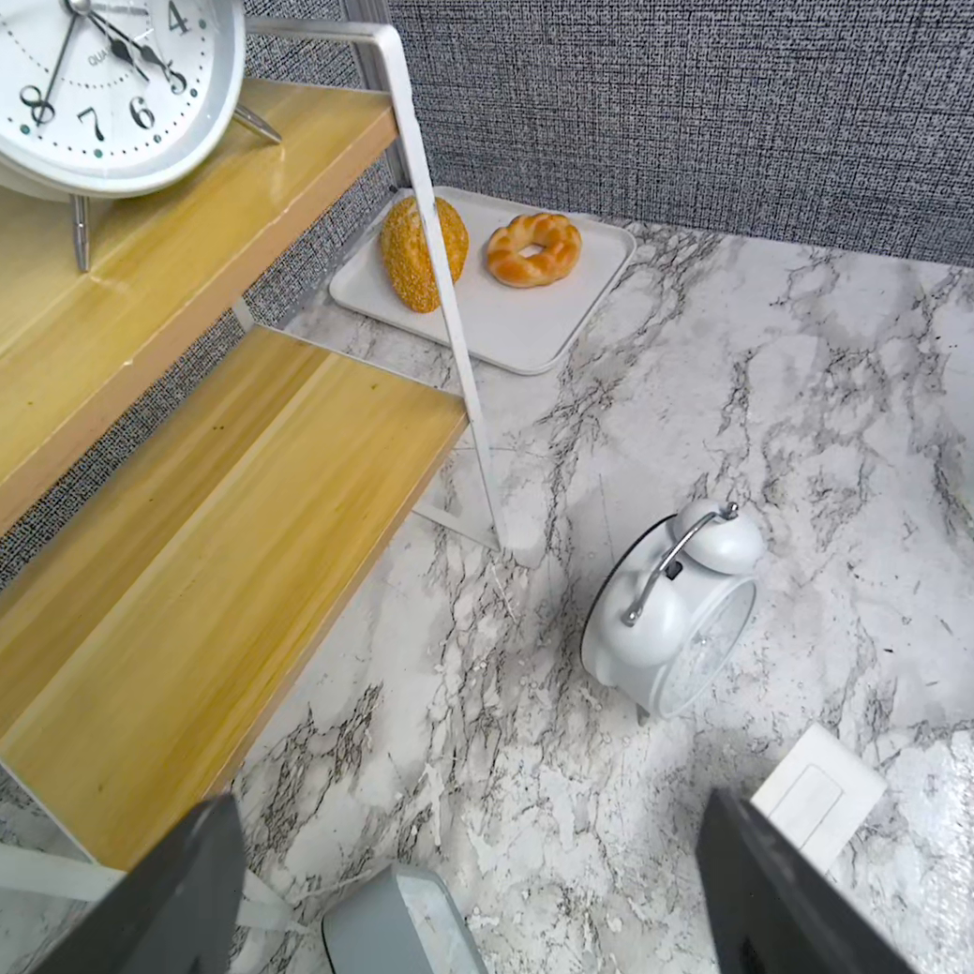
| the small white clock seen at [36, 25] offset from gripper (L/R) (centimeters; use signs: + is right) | -13 |
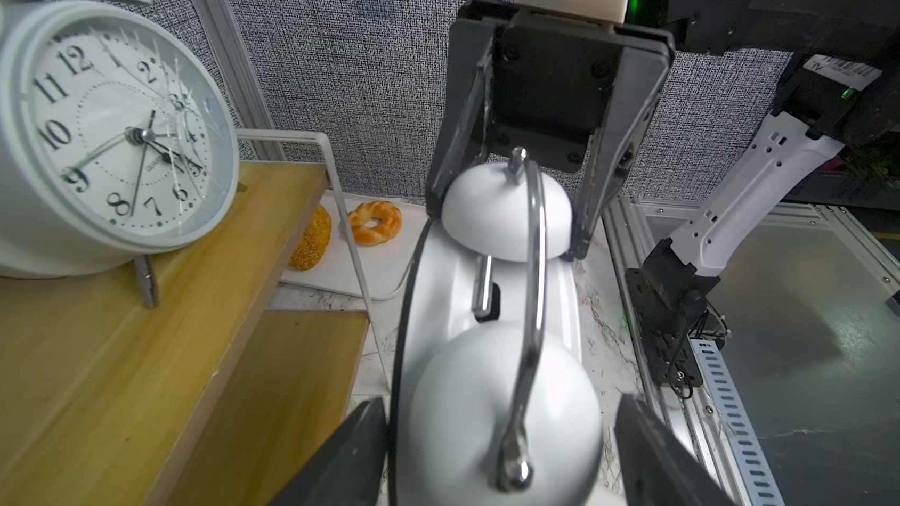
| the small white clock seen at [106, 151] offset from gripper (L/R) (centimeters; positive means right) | -17 |
